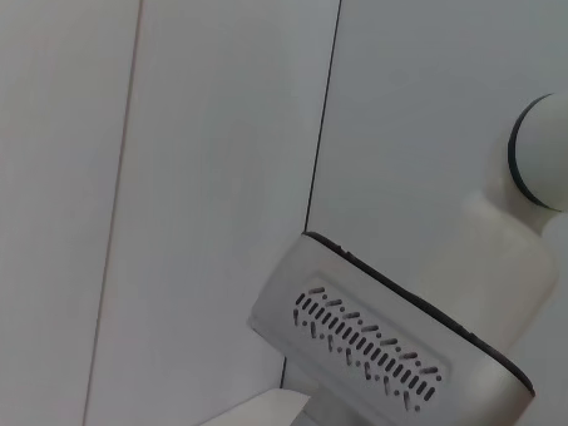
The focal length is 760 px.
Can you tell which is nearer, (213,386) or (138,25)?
(138,25)

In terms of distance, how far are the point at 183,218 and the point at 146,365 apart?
14.0cm

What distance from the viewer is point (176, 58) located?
0.672 metres

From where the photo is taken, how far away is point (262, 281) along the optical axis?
905 millimetres

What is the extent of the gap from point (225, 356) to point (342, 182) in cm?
27.6

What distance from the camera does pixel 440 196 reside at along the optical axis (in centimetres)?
92.7

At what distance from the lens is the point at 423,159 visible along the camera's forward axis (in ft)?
3.075

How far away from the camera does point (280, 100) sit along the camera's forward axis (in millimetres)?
873

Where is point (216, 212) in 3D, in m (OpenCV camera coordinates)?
(-0.069, -0.001, 0.779)

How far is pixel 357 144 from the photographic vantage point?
0.973m

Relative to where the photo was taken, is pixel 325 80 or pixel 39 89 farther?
pixel 325 80

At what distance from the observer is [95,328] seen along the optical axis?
0.633m

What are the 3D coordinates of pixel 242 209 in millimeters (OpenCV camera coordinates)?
(-45, -3, 830)

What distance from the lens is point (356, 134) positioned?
0.973 metres

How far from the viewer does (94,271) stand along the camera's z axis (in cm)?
61.8

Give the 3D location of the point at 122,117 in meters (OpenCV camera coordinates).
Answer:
(-0.130, -0.077, 0.615)

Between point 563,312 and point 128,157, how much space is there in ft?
1.751

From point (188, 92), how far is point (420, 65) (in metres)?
0.358

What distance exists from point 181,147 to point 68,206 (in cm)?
15.3

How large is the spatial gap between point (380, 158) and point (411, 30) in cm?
16.2

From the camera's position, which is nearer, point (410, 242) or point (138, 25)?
point (138, 25)
